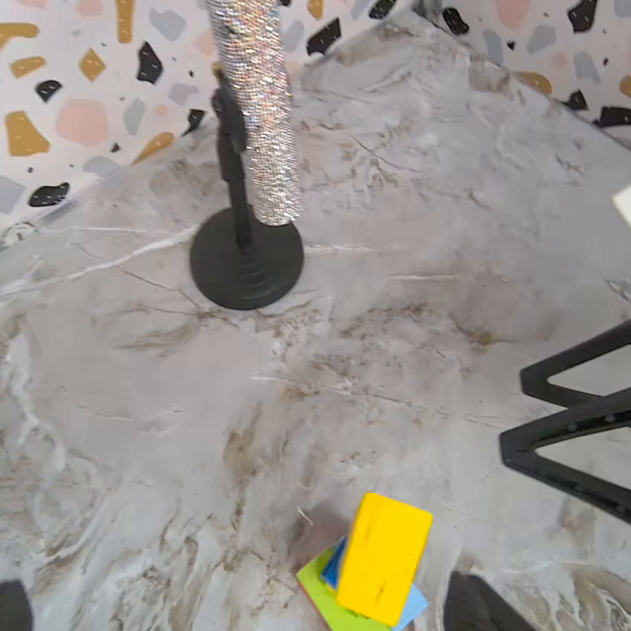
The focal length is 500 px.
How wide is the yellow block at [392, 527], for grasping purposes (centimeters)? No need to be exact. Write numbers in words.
Three centimetres.

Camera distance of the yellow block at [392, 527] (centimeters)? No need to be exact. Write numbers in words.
Twenty-three centimetres.

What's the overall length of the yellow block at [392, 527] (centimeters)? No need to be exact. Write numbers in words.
Five centimetres.

